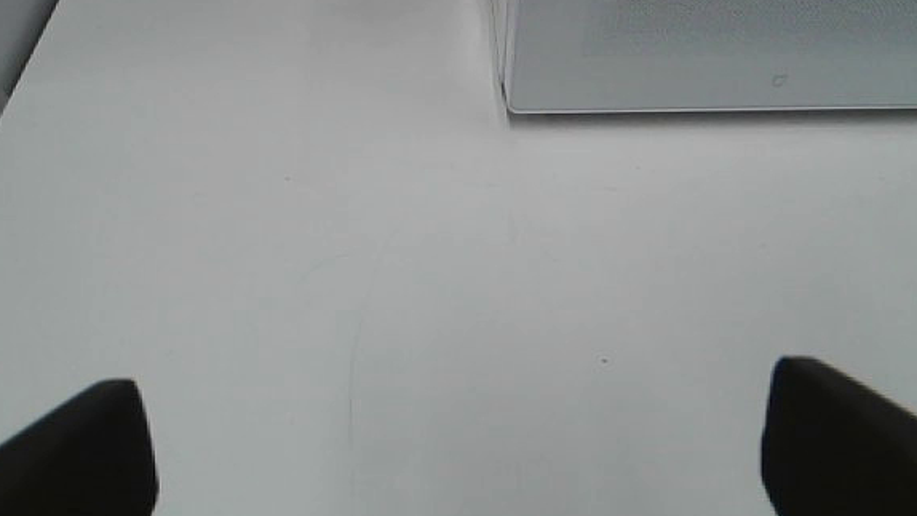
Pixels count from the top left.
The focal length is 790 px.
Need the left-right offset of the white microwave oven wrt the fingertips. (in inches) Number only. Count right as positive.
4.0
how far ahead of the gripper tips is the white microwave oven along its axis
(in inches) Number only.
15.0
